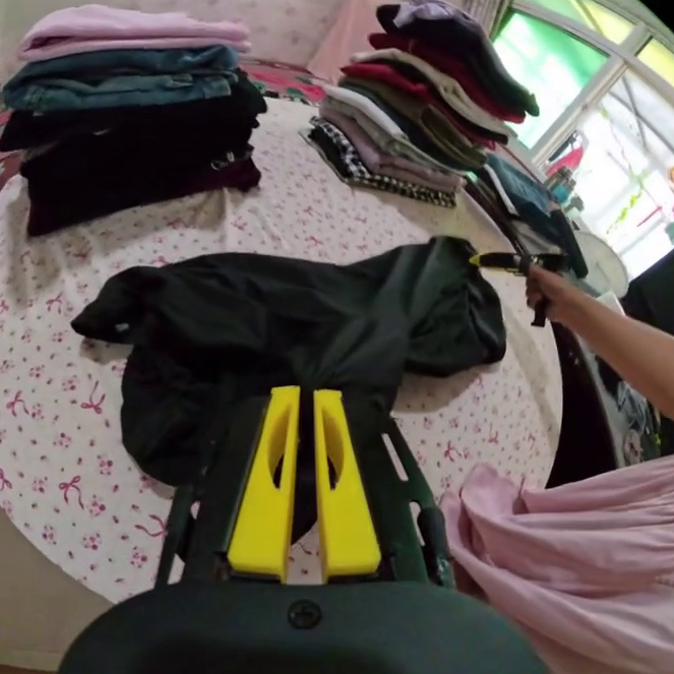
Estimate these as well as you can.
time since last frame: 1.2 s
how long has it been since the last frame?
it's been 1.2 s since the last frame.
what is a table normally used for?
it's used for putting things on, like when eating or working.
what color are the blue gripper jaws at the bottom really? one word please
yellow
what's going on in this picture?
a gripper with yellow jaws is over a dark garment on a floral-covered table with stacks of folded clothes, while a person's hand holds another tool on the right.
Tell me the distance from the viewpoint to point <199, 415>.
~26.9 cm
